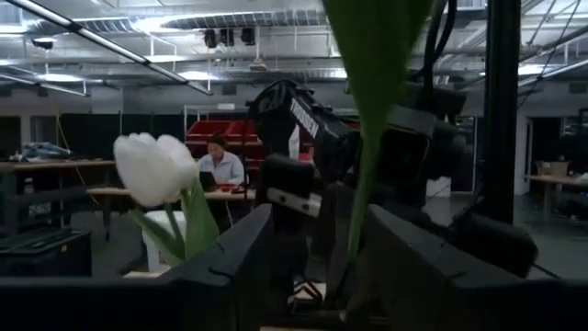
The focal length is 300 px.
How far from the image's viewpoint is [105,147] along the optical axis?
13.015 feet

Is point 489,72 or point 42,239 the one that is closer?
point 489,72

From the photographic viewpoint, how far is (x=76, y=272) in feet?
6.56

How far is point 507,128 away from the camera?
463mm

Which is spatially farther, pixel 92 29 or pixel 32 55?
pixel 32 55

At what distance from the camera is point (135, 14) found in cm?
342.4

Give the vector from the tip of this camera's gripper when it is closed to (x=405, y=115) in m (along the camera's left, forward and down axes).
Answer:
(-0.065, 0.095, -0.055)

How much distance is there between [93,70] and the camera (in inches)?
172.54

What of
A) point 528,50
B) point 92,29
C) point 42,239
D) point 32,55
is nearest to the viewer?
point 42,239

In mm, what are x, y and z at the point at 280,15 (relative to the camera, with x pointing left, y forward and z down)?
(172, 3328, -1718)

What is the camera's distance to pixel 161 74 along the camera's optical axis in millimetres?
4331

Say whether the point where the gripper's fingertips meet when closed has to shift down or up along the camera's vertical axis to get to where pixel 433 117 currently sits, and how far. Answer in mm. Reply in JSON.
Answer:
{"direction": "up", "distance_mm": 54}

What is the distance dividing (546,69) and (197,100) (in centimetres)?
497.1

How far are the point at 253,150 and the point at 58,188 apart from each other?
2035 mm

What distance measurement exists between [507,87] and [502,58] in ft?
0.15

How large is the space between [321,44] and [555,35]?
2.81 metres

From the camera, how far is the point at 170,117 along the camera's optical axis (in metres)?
3.99

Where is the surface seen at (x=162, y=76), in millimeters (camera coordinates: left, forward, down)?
(2020, 4466, -1377)

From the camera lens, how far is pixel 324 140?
1.140ft

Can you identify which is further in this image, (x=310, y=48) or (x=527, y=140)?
(x=527, y=140)

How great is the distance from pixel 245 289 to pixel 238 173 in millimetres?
3013

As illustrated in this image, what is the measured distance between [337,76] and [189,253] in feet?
14.11

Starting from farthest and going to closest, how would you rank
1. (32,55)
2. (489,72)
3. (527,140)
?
(527,140) → (32,55) → (489,72)

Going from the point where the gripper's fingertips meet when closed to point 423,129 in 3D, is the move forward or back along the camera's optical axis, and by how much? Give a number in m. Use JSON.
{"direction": "forward", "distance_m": 0.086}

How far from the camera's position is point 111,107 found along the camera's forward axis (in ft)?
14.46

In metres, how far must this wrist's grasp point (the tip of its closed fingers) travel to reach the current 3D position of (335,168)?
0.21

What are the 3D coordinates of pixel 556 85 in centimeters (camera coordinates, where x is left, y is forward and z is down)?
(-386.2, 436.6, -121.7)
